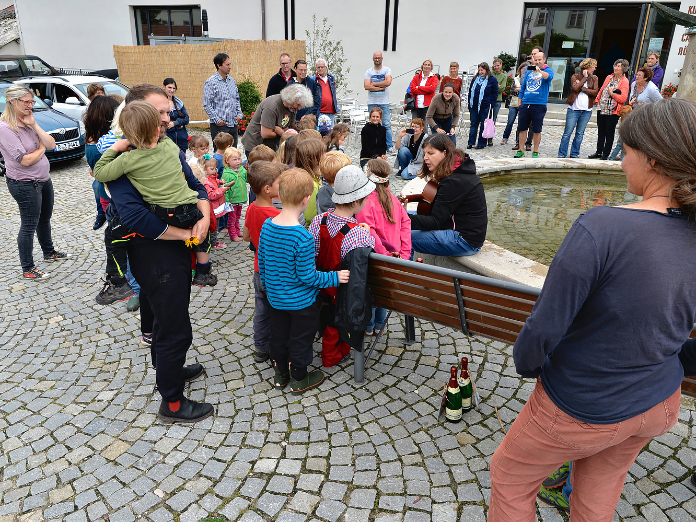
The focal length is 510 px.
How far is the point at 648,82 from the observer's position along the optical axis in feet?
31.4

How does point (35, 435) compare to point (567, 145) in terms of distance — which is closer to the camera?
point (35, 435)

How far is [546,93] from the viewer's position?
1064cm

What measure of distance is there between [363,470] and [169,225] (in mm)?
1819

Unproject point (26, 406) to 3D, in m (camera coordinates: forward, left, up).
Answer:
(3.57, 2.26, -1.02)

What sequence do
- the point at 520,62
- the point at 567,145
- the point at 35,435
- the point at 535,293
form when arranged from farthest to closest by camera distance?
the point at 520,62, the point at 567,145, the point at 35,435, the point at 535,293

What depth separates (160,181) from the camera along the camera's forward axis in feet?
9.70

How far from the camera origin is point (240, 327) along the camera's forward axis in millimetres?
4608

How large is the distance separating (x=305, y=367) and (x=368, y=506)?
1.13 m

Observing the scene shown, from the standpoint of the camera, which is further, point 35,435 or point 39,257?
point 39,257

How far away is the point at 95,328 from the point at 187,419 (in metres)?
1.84

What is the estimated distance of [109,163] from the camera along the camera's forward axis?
281 centimetres

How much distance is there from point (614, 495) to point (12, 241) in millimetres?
7520

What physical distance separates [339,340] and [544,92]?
8888 mm

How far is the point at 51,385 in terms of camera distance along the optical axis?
3795 mm

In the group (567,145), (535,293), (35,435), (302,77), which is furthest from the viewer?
(567,145)

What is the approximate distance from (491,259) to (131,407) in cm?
302

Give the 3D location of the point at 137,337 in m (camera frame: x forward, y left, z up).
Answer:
(4.46, 1.85, -0.67)

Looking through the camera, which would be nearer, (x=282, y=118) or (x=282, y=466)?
(x=282, y=466)

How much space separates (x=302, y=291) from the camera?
3361mm

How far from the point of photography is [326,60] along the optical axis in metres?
18.5

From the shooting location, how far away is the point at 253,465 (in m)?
2.98

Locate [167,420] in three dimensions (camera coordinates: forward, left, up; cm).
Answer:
(334, 118, -105)
